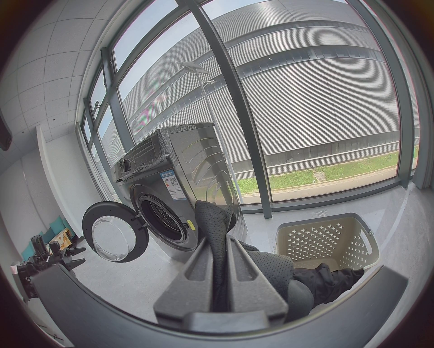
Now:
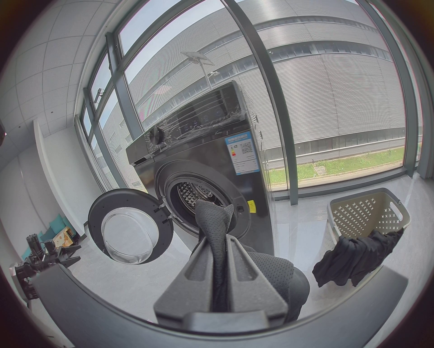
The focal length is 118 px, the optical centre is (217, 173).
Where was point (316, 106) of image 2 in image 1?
[287, 121]
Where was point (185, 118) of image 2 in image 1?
[136, 156]
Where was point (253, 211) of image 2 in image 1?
[194, 228]
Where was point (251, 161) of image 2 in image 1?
[179, 191]
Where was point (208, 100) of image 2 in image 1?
[146, 144]
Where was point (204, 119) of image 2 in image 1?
[145, 159]
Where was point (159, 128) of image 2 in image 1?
[125, 160]
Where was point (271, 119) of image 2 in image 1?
[242, 136]
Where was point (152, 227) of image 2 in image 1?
[130, 232]
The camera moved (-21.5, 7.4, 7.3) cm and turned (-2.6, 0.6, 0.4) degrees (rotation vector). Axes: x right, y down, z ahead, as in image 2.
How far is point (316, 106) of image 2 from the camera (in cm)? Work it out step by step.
Match in image 1: (287, 121)
Lens distortion: too large to triangulate
Depth: about 57.7 cm
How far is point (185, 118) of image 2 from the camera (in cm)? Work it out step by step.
Match in image 1: (136, 156)
Lens distortion: too large to triangulate
Depth: about 30.3 cm
